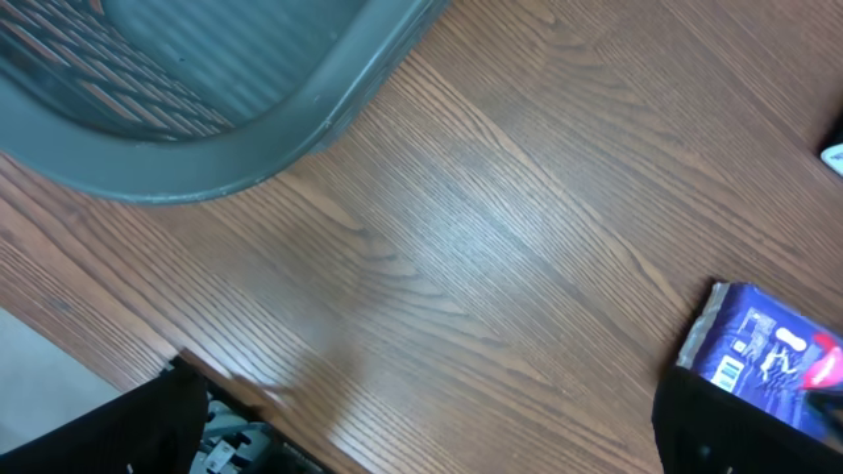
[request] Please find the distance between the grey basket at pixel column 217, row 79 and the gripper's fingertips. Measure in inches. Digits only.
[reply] 15.4
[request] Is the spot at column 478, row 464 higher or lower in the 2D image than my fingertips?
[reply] lower
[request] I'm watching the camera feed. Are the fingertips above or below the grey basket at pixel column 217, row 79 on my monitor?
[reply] below
